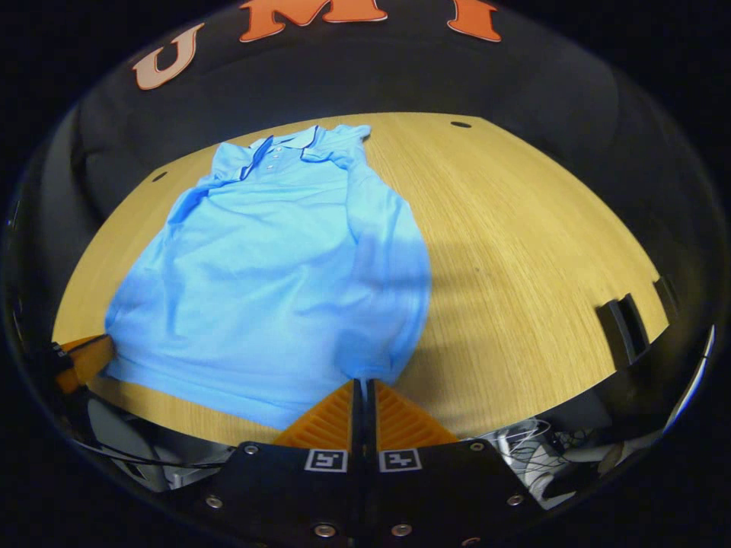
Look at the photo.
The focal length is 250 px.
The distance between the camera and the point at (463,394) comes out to 12.8 cm.
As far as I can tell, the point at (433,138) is 37.4 cm from the camera.
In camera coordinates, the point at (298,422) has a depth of 8.8 cm.
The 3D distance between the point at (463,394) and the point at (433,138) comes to 44.9 cm.
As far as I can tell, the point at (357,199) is 23.1 cm from the camera.
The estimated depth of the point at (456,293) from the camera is 17.5 cm.
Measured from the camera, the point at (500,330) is 15.3 cm away.
